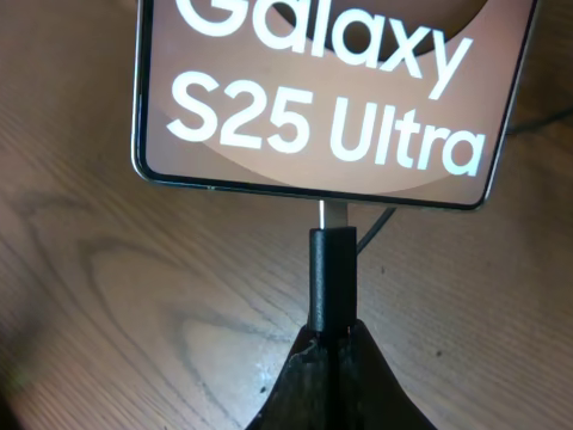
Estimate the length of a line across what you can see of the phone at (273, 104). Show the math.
Real size: about 7.3 cm
Endpoints: (134, 104), (510, 104)
Size in the image = 510 - 134 = 376 px
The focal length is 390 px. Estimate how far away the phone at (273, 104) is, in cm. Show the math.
Distance from the camera = focal length * real size / size in the image = 390 * 7.3 / 376 = 7.6 cm
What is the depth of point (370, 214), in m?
0.276
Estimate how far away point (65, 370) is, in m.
0.326
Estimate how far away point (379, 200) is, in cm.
8.3
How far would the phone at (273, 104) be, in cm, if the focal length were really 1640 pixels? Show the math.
Distance from the camera = focal length * real size / size in the image = 1640 * 7.3 / 376 = 31.8 cm
